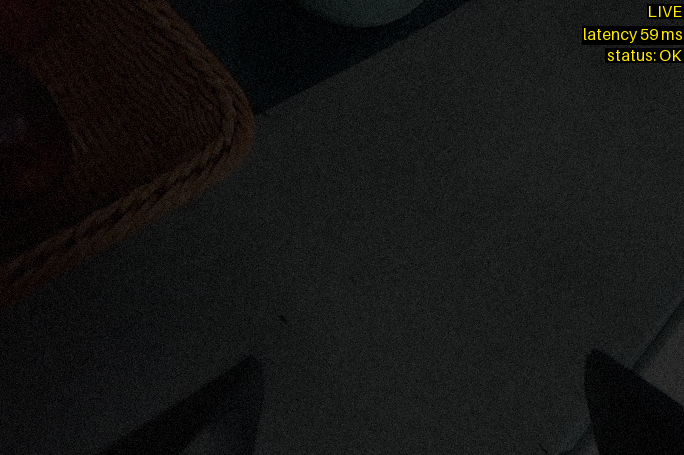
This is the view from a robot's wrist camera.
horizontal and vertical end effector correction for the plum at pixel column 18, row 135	Left by 16.5 centimetres / up by 1.7 centimetres.
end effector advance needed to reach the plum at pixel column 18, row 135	13.9 centimetres.
